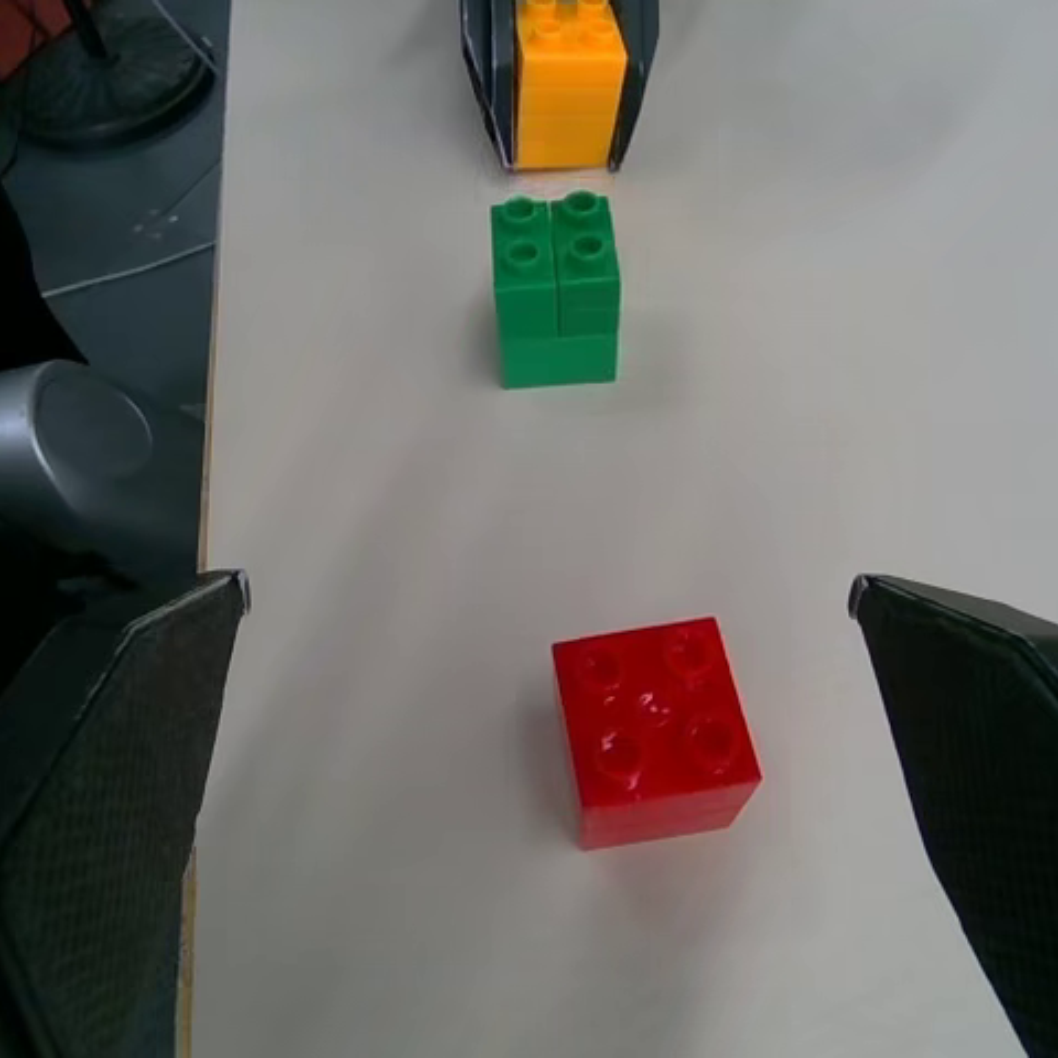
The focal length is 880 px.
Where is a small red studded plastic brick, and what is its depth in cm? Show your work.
Pixel: (664, 754)
Edges: (569, 746), (744, 718)
Span in pixels = √((744 - 569)² + (746 - 718)²) = 177 px
Physical span ≈ 3.0 cm
Distance = focal length · physical span / span in pixels = 880 · 3.0 / 177 = 14.9 cm
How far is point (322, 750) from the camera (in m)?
0.183
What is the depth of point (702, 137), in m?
0.288
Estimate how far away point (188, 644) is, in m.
0.083
